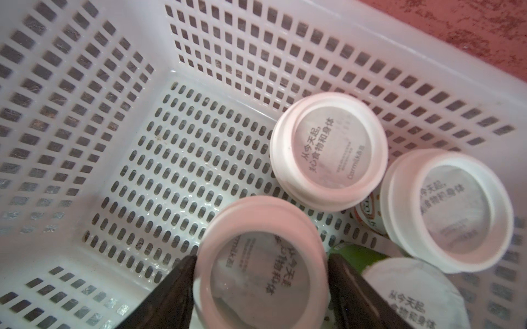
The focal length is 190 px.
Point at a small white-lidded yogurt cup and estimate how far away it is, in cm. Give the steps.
Location: (328, 150)
Endpoints: (289, 194), (368, 108)
Size in the image = √((368 - 289)² + (194 - 108)²) = 117 px
True size ≈ 7.1 cm
Depth = focal length · true size / size in the image = 190 · 7.1 / 117 = 11.5 cm
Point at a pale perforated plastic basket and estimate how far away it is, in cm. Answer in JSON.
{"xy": [147, 93], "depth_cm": 18.7}
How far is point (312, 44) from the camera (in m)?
0.122
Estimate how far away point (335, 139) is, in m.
0.122
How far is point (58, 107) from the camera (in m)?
0.133
